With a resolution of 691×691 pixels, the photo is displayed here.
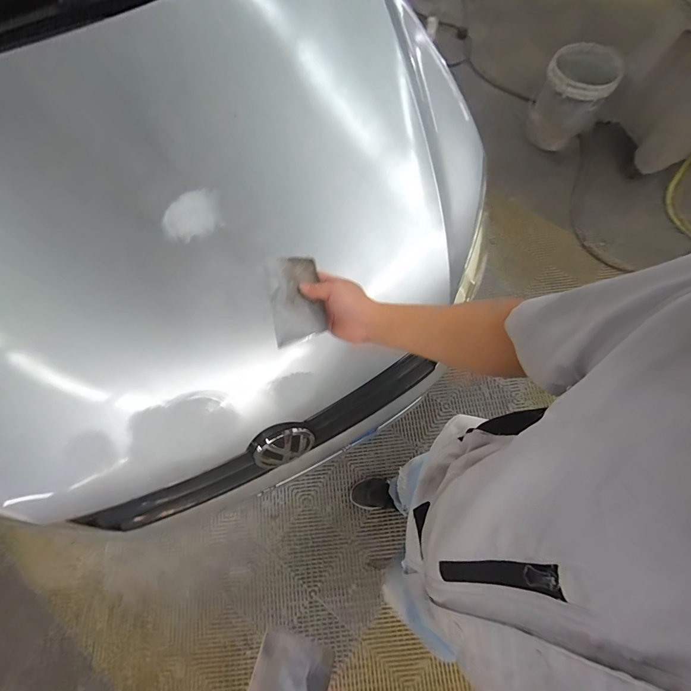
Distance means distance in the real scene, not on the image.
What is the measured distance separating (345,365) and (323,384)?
0.192 ft

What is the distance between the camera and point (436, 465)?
0.518m

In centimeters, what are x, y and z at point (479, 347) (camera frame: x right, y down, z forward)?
(15.9, 0.2, 41.5)

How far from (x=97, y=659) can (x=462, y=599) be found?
4.984 ft

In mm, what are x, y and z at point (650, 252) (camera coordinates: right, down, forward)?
(1322, -404, 1521)

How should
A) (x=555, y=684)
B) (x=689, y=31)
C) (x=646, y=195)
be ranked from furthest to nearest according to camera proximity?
1. (x=646, y=195)
2. (x=689, y=31)
3. (x=555, y=684)

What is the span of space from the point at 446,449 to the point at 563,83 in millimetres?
1835

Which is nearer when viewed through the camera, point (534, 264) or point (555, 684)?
point (555, 684)

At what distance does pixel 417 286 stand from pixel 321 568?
3.470ft

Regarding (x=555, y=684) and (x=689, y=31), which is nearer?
(x=555, y=684)

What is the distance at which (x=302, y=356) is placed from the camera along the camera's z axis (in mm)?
659

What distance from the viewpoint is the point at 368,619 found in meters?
1.180

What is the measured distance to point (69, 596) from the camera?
1224 millimetres

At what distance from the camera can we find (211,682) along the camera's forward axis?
3.759 feet

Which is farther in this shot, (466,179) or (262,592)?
(262,592)

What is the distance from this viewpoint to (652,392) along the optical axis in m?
0.189

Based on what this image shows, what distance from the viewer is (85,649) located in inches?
46.51

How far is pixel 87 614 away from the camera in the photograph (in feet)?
3.985

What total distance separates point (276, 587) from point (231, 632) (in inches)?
7.66

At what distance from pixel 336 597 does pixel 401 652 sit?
258 mm

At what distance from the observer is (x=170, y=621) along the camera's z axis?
1.227 metres

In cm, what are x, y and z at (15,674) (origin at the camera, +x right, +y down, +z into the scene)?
(-109.9, 109.3, 116.7)

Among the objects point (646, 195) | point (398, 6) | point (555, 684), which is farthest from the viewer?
point (646, 195)
